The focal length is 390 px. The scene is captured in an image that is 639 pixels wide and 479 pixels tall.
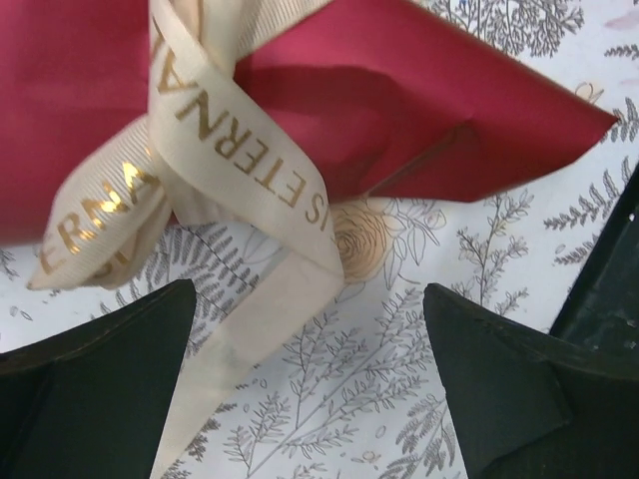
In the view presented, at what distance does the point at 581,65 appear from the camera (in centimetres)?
15.5

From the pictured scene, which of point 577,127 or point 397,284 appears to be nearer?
point 577,127

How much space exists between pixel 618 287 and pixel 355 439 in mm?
150

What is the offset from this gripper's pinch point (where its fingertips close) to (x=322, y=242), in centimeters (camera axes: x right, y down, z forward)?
(0.5, -1.8, -2.4)

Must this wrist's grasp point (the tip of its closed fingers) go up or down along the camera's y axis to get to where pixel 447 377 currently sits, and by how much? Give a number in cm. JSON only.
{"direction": "down", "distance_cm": 2.5}

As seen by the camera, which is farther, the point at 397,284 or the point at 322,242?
the point at 397,284

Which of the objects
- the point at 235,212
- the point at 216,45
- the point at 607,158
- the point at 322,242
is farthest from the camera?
the point at 607,158

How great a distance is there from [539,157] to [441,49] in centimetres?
4.8

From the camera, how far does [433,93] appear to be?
0.106 meters

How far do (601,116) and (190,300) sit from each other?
0.153 m

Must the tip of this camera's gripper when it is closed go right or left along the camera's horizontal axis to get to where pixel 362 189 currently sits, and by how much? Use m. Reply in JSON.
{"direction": "right", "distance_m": 0.019}

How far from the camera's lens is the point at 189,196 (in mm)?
105

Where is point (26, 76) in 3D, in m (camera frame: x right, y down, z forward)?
(-0.063, -0.037, 0.086)

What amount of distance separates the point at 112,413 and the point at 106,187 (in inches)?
2.08

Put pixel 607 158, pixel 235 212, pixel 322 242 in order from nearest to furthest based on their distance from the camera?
1. pixel 235 212
2. pixel 322 242
3. pixel 607 158

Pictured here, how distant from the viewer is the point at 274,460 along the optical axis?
20.4cm

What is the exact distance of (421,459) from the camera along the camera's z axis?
0.211 meters

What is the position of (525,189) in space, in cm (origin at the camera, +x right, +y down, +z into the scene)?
(9.3, -2.4, 16.9)

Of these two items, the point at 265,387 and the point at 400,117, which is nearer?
the point at 400,117

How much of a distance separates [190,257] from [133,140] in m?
0.082

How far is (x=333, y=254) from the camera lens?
0.429 ft

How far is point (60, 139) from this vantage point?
0.094 meters

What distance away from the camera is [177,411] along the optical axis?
7.50 inches

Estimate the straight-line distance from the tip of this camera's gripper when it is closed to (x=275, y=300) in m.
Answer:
0.031

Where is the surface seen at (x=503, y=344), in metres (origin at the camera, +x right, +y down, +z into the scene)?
(0.043, 0.023, 0.088)

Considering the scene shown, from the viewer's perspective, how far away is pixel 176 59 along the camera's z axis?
0.079m

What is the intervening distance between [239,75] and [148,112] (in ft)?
0.080
